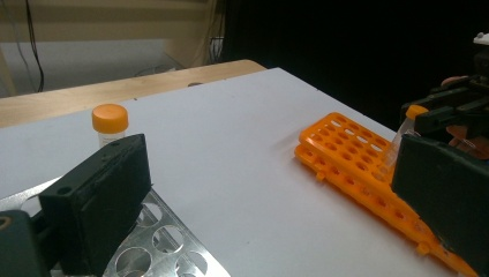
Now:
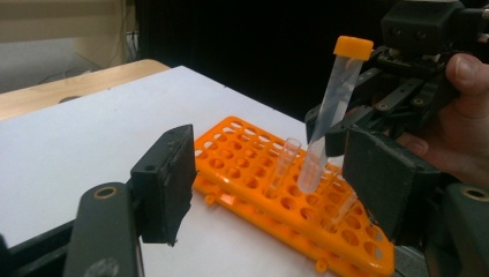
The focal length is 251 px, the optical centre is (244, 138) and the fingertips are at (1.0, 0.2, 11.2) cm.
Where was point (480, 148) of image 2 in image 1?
out of view
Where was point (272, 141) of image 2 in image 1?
[374, 137]
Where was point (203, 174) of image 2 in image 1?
[319, 153]
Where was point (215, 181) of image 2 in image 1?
[328, 160]
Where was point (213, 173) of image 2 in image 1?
[330, 153]
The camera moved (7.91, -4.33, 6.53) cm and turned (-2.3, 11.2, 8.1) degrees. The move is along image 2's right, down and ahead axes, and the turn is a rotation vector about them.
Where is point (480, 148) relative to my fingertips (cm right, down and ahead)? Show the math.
In image 1: out of view, so can't triangulate
Estimated depth ≈ 20.8 cm
Right of the camera ≈ 19.8 cm
Down from the camera ≈ 0.8 cm
From the fingertips = (right, down, depth) - fingertips = (19.8, 0.8, 20.8) - (1.0, 0.2, 11.2) = (18.8, 0.6, 9.6) cm
If I closed now, would that point be between the fingertips? no
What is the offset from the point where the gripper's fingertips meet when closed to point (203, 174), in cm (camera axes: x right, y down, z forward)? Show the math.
In image 1: (319, 153)
Lens distortion: small
Corrected for the turn = (319, 153) rotated by (2.3, -11.2, -8.1) degrees = (269, 136)
Shift in x = 269 - 203 = 66 px
Pixels from centre = 269 - 244 = 25 px
Depth = (focal length × move right - pixels from centre × move ahead) / shift = (251 × 7.91 - 25 × 6.53) / 66 = (1985.41 - 163.25) / 66 = 1822.16 / 66 = 27.6 cm
Right of the camera = (x - centre x) × depth / focal length = (203 - 244) × 27.6 / 251 = -4.5 cm
Down from the camera = (y - centre y) × depth / focal length = (174 - 138) × 27.6 / 251 = 4.0 cm
From the fingertips = (right, down, depth) - fingertips = (-4.5, 4.0, 27.6) - (1.0, 0.2, 11.2) = (-5.5, 3.8, 16.4) cm
If I closed now, would that point be between the fingertips? no
